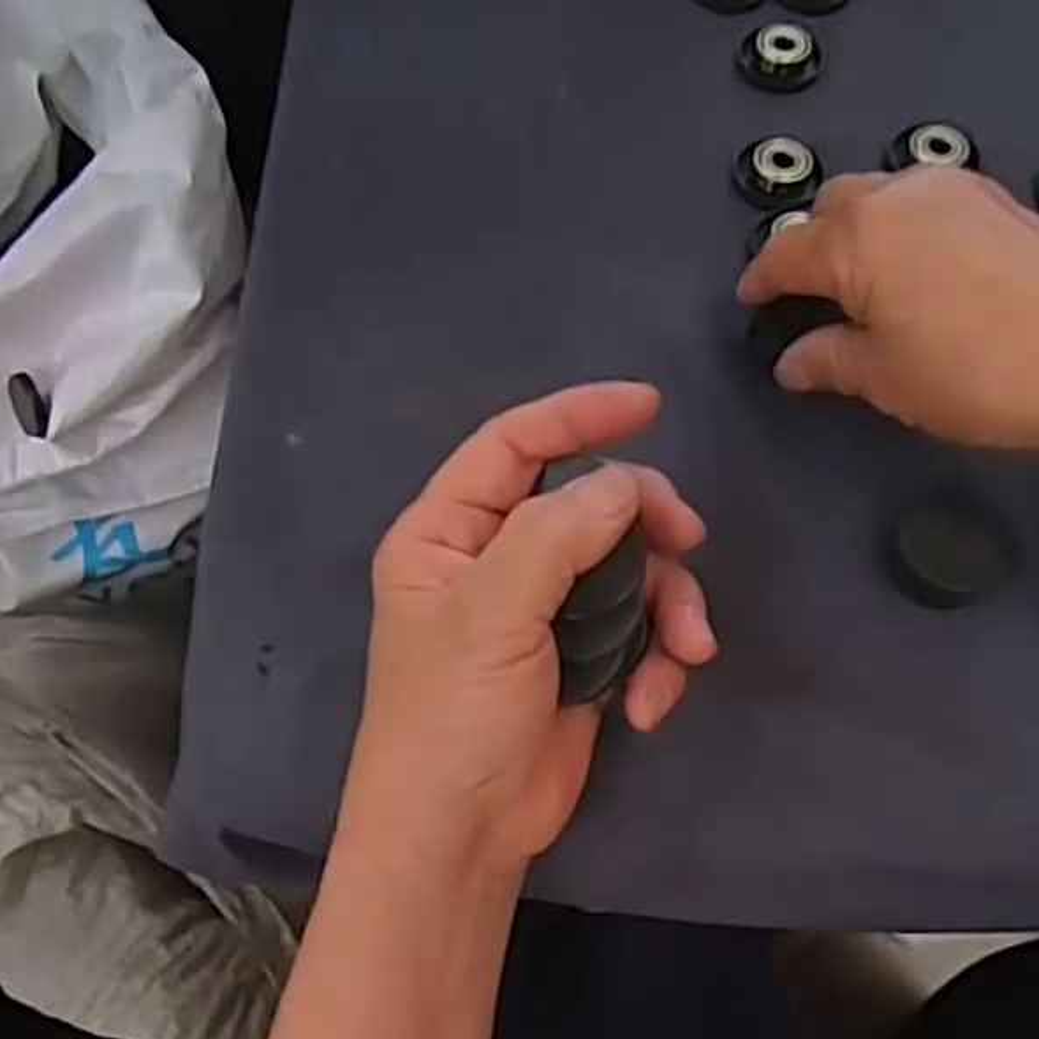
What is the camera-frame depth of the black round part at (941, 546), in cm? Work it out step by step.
Edge pixels: (886, 553), (1012, 553)
Actual size across the view ≈ 3.8 cm
Apparent size = 1012 − 886 = 126 px
Focal length ≈ 1120 px
Depth = focal length × actual size / apparent size = 1120 × 3.8 / 126 = 33.8 cm
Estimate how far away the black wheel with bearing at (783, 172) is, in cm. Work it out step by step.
Edge pixels: (733, 171), (822, 171)
Actual size across the view ≈ 3.3 cm
Apparent size = 822 − 733 = 89 px
Depth = focal length × actual size / apparent size = 1120 × 3.3 / 89 = 41.5 cm
